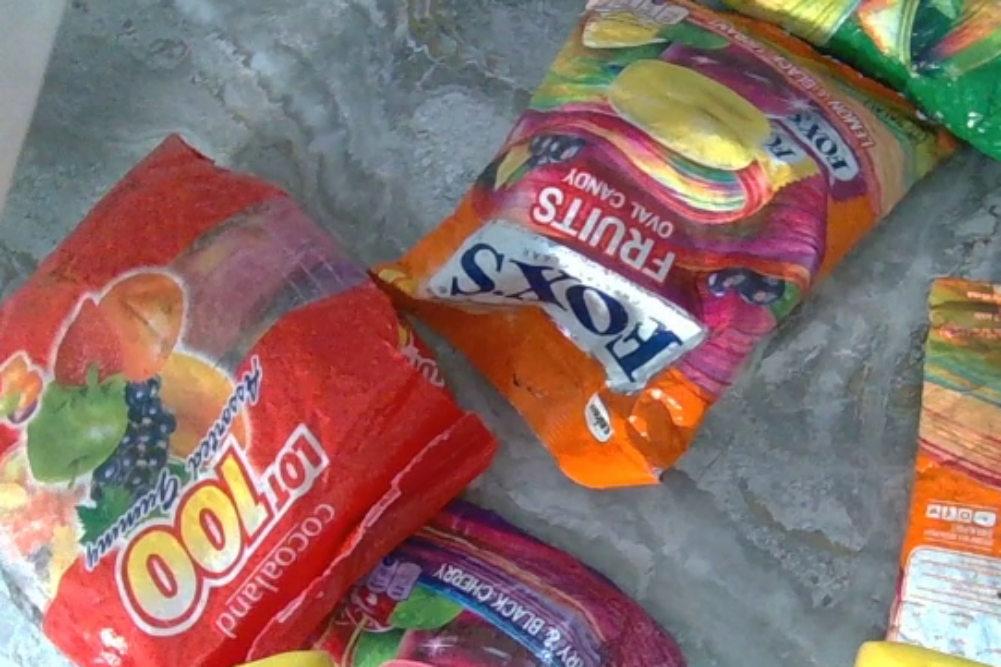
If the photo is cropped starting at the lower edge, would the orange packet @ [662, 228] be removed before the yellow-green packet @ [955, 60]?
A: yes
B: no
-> A
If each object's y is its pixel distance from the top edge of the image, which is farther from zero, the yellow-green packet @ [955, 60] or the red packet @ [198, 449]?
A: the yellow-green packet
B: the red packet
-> B
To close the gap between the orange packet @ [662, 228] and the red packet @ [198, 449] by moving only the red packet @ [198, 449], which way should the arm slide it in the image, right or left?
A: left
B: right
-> B
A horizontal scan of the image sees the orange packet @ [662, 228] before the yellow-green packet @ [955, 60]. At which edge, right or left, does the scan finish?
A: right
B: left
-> A
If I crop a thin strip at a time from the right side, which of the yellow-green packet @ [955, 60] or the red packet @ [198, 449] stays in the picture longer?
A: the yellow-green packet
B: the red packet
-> B
